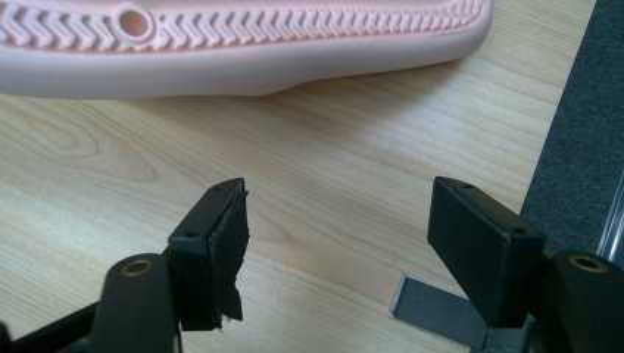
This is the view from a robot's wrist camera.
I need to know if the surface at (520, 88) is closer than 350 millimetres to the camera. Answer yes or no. Yes
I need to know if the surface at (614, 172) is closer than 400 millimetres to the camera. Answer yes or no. No
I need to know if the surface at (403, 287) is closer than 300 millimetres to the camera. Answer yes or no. Yes
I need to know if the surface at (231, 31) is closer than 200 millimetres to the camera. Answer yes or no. Yes
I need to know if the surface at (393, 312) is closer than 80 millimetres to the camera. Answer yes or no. No
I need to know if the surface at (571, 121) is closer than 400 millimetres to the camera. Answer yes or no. No
